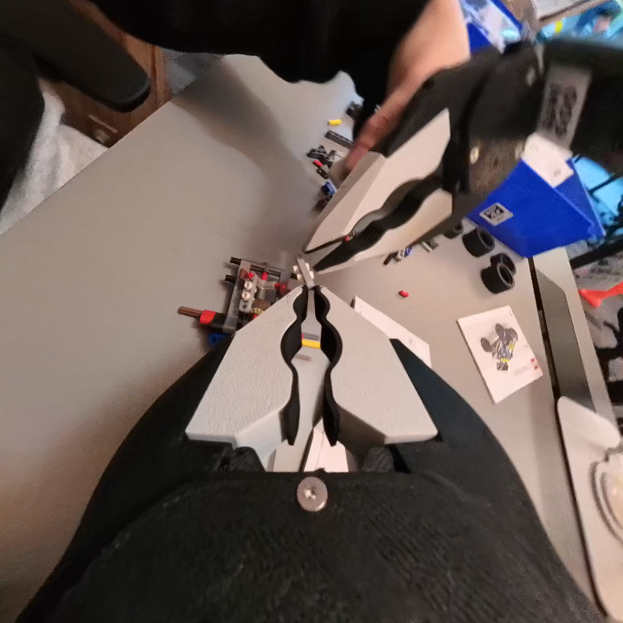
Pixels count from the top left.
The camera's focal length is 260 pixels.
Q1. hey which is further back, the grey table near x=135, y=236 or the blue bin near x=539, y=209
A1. The blue bin

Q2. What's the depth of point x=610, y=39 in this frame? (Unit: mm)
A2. Roughly 123 mm

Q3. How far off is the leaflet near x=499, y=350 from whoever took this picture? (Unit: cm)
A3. Roughly 34.3 cm

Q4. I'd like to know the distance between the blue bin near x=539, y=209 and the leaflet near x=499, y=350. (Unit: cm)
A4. Roughly 23.5 cm

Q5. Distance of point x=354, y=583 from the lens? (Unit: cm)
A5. Roughly 4.0 cm

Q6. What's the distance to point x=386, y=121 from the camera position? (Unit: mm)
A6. Roughly 150 mm

